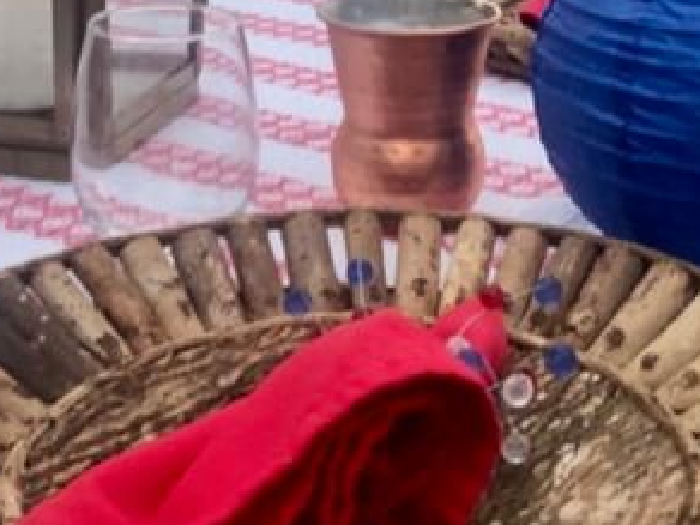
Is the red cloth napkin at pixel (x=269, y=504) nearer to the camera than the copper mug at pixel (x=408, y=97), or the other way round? red cloth napkin
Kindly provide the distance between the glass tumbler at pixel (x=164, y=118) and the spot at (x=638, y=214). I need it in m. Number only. 0.218
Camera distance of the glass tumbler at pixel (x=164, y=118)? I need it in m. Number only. 1.174
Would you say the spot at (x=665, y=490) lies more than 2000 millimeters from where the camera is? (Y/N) N
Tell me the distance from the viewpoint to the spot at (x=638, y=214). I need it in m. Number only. 1.140
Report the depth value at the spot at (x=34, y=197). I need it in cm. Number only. 127.2
